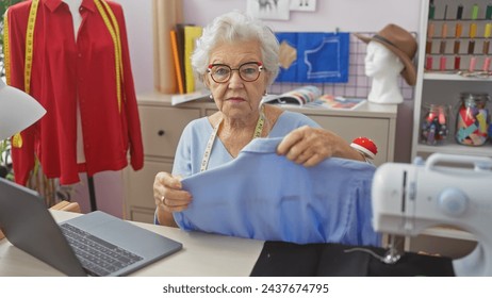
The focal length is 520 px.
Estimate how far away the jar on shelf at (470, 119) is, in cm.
252.7
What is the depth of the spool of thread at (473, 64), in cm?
257.8
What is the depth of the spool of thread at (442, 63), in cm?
266.0
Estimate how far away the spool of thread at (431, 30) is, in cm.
263.5
